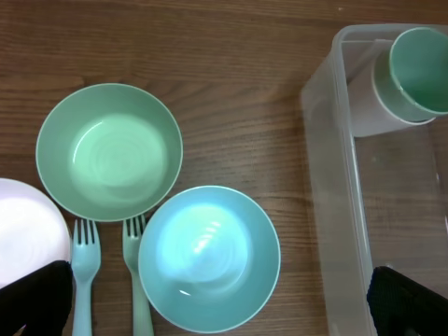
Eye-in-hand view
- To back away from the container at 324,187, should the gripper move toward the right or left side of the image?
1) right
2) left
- 2) left
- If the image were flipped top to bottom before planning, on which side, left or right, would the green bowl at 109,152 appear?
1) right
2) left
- 2) left
